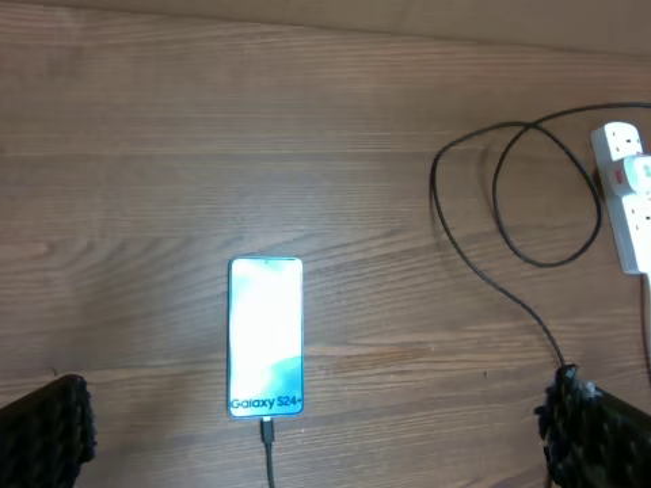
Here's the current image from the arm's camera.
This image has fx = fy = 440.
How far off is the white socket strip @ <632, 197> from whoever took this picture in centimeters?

60.3

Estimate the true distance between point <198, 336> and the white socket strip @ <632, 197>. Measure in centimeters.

58.3

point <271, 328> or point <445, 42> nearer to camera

point <271, 328>

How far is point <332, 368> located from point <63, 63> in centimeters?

42.4

